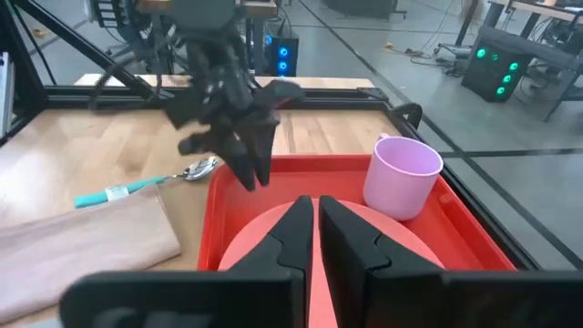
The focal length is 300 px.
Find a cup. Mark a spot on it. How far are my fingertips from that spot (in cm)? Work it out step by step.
Where the fingertips would meet: at (319, 213), depth: about 10.9 cm
Cup: at (397, 192), depth: about 38.0 cm
Ahead = object depth - fingertip depth = 38.0 - 10.9 = 27.1 cm
Right of the fingertips: about 12.7 cm
Down from the fingertips: about 1.9 cm
Straight-line distance = sqrt(ahead^2 + right^2 + down^2) = sqrt(27.1^2 + 12.7^2 + 1.9^2) = 30.0 cm
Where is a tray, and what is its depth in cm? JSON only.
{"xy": [314, 176], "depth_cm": 47.3}
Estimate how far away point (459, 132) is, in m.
2.494
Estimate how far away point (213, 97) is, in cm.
31.0
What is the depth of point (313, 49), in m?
3.996
